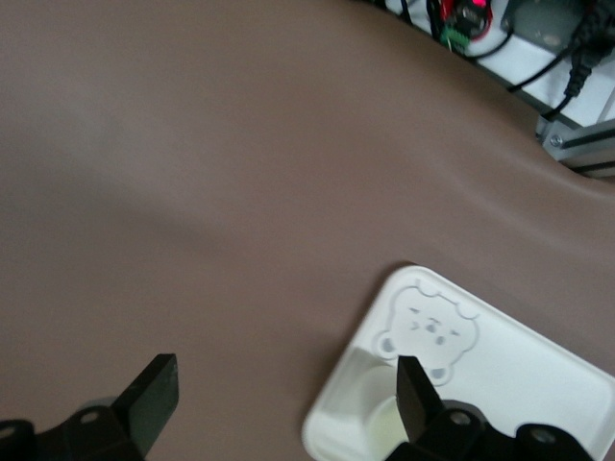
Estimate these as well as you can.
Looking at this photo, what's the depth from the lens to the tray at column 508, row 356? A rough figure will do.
Roughly 39 cm.
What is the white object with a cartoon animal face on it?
It is a white tray.
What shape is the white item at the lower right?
It is a rectangle with rounded corners.
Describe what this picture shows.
A white tray with a cartoon animal face sits on a brown surface near two black gripper fingers, with some cables and electronics in the top right corner.
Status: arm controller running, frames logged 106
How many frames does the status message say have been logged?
The status message says 106 frames have been logged.
